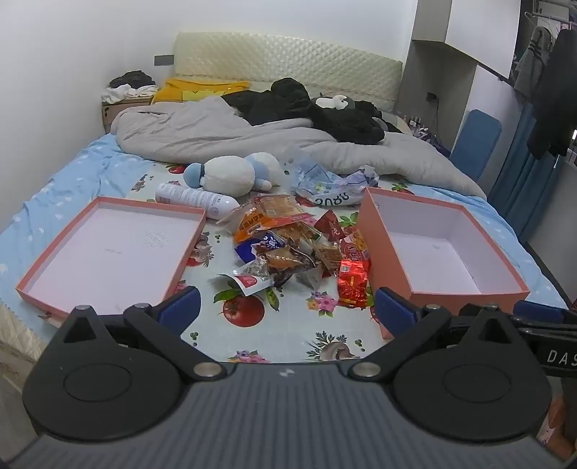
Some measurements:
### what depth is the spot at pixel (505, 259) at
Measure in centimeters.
44 cm

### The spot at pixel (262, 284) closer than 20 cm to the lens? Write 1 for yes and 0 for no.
0

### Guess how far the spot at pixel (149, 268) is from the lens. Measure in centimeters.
46 cm

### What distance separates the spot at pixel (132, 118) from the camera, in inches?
39 in

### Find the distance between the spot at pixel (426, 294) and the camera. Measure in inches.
13 in

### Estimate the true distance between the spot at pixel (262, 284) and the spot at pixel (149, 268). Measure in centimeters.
23 cm

